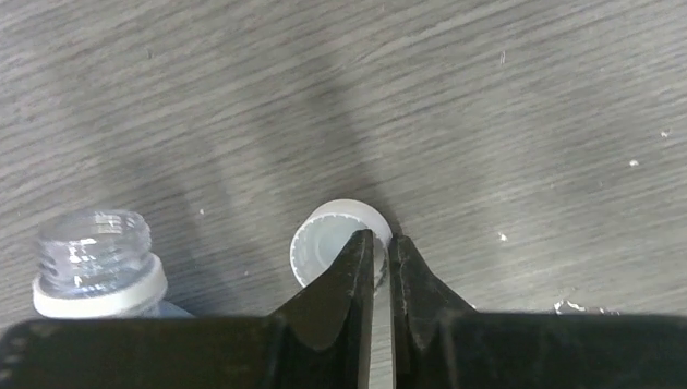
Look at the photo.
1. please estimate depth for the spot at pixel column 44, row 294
Along the camera's viewing axis, the spot at pixel column 44, row 294 is 13.9 cm out.
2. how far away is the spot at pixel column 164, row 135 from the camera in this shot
The depth of the spot at pixel column 164, row 135 is 15.4 cm.
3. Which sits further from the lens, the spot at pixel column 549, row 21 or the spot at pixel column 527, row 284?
Checking the spot at pixel column 527, row 284 against the spot at pixel column 549, row 21, the farther from the camera turns out to be the spot at pixel column 527, row 284.
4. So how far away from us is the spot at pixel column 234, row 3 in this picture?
As far as I can tell, the spot at pixel column 234, row 3 is 13.7 cm from the camera.
